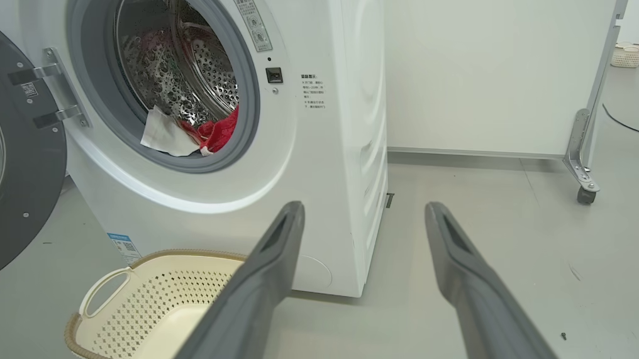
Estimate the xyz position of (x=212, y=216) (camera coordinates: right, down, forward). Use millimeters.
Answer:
(-193, 68, 577)

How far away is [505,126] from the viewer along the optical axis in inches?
33.93

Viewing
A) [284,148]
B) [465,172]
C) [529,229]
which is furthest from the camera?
[465,172]

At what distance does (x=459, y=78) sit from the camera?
0.855 m

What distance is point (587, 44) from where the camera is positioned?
0.728m

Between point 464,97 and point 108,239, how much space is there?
1.109 metres

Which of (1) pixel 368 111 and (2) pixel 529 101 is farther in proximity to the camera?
(2) pixel 529 101

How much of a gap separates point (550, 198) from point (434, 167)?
0.367m

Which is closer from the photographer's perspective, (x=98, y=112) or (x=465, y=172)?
(x=98, y=112)

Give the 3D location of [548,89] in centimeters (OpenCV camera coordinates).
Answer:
(62.4, -24.9, 79.2)

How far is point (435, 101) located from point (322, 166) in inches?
23.47

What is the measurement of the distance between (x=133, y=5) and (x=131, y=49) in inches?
3.36

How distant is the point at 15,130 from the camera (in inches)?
19.08

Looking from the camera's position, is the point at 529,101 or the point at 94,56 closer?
the point at 94,56

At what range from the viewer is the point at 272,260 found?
85mm

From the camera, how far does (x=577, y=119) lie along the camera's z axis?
0.789m

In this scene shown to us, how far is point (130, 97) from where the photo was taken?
0.606 m

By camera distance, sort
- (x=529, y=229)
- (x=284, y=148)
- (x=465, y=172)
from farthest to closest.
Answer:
(x=465, y=172) > (x=529, y=229) > (x=284, y=148)

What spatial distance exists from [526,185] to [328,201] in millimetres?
706

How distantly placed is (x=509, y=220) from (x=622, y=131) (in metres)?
0.806

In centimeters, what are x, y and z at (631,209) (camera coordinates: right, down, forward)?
(78.9, 7.2, 67.7)

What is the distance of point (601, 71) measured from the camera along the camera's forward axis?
0.740m

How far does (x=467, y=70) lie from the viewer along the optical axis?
840mm
